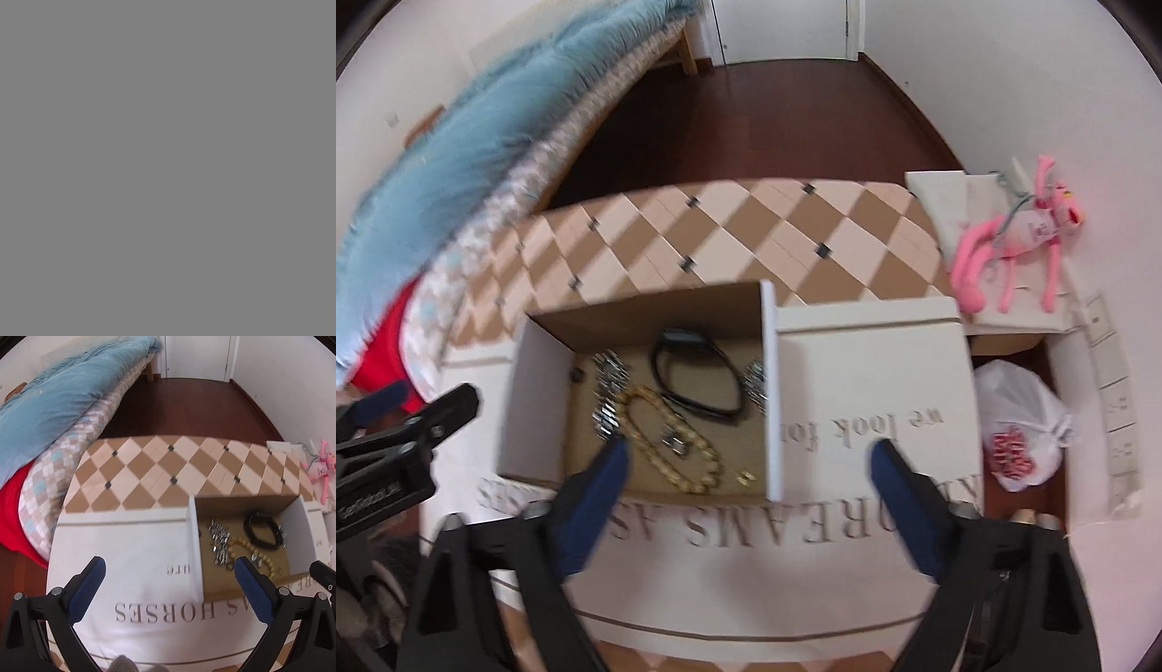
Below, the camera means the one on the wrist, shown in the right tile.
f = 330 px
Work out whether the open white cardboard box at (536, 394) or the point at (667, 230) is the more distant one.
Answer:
The point at (667, 230).
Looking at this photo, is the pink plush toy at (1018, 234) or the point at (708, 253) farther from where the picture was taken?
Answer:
The pink plush toy at (1018, 234).
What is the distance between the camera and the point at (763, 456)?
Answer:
~8.3 inches.
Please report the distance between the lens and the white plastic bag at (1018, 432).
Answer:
~16.7 inches.
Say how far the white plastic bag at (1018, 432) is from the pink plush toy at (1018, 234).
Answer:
~15.5 inches.
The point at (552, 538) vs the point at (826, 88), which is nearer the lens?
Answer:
The point at (552, 538).
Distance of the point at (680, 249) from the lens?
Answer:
~11.7 inches.
